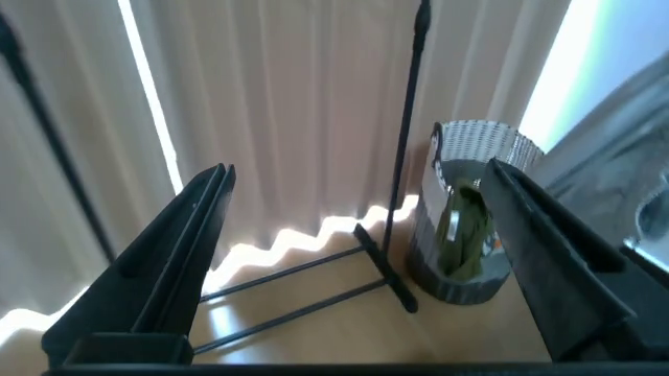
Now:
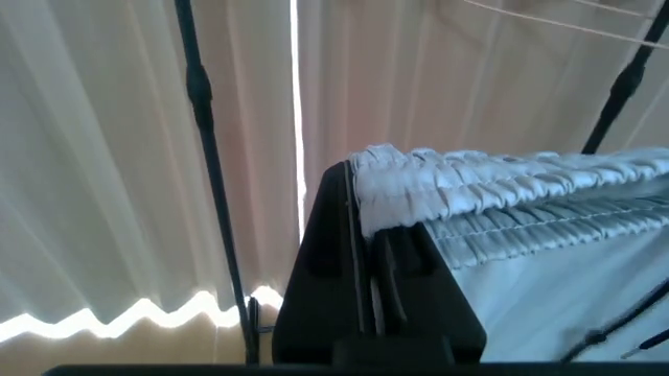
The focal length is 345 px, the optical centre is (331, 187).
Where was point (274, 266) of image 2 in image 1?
hidden
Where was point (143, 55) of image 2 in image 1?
out of view
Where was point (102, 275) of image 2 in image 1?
out of view
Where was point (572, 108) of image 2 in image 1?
[407, 56]
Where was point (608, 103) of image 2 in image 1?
[416, 39]
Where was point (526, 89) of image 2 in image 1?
[364, 40]
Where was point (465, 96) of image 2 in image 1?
[310, 48]
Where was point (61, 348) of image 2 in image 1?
out of view
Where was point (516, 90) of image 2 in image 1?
[357, 42]
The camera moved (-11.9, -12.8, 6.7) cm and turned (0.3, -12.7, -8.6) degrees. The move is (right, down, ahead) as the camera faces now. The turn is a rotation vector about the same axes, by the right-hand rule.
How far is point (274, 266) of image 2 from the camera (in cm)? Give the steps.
Same point in image 1: hidden, so can't triangulate
Depth ≈ 107.1 cm
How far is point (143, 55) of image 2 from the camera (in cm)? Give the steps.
Same point in image 1: out of view, so can't triangulate
Depth ≈ 64.5 cm
